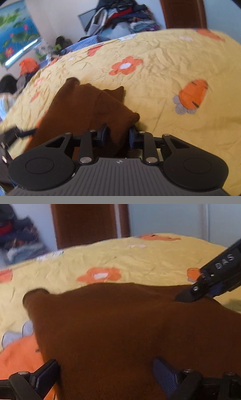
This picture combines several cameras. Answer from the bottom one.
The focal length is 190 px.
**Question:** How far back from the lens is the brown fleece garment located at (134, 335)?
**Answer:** 17 centimeters

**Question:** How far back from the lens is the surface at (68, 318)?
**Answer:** 20 centimeters

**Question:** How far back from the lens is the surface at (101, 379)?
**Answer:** 14 centimeters

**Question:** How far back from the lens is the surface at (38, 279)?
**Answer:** 44 centimeters

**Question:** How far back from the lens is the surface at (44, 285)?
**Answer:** 40 centimeters

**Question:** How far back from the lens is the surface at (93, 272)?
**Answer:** 44 centimeters

